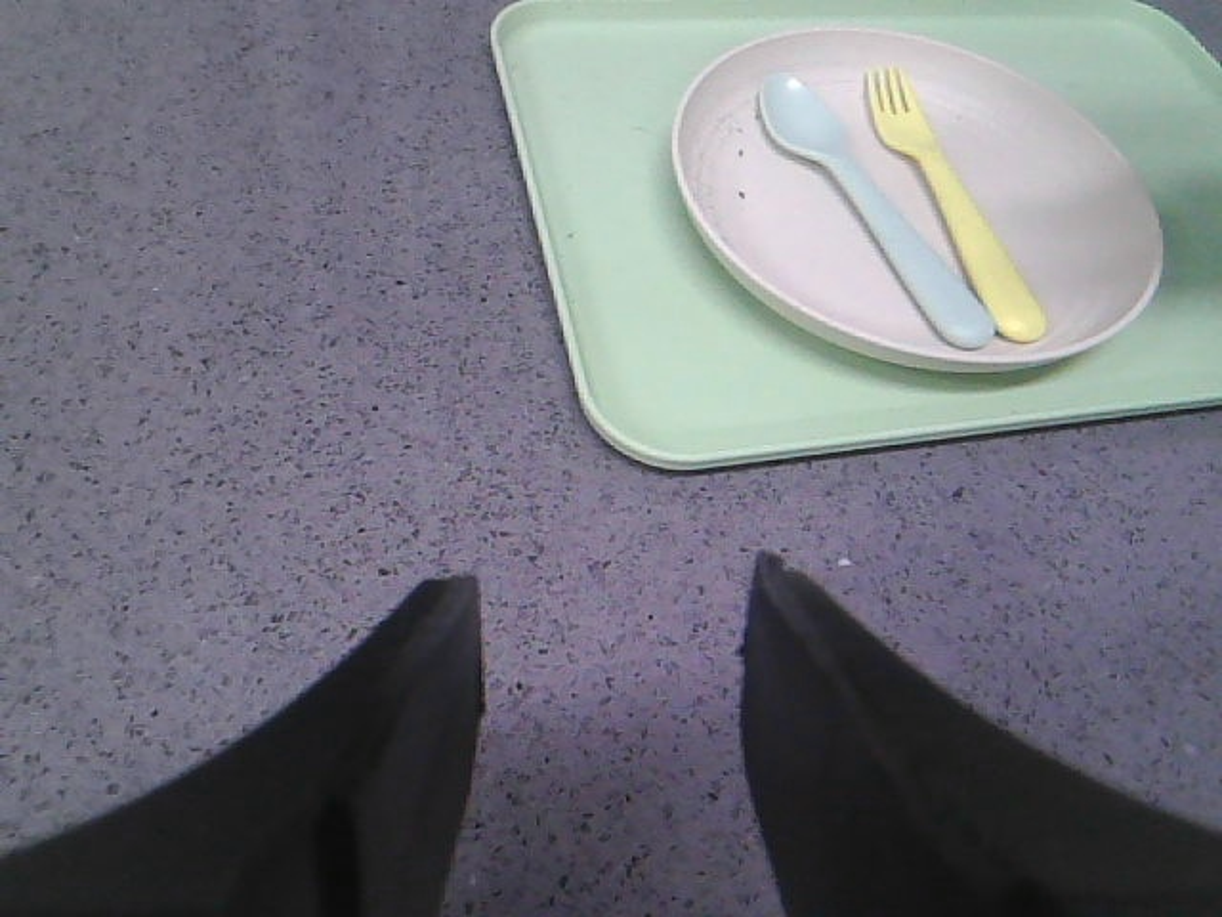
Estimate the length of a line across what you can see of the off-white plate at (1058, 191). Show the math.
True size ≈ 19.5 cm
Opposite edges: (678, 116), (1154, 289)
Size in pixels = √((1154 − 678)² + (289 − 116)²) = 506 px
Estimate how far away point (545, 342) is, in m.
0.341
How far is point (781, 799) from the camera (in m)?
0.100
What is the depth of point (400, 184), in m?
0.380
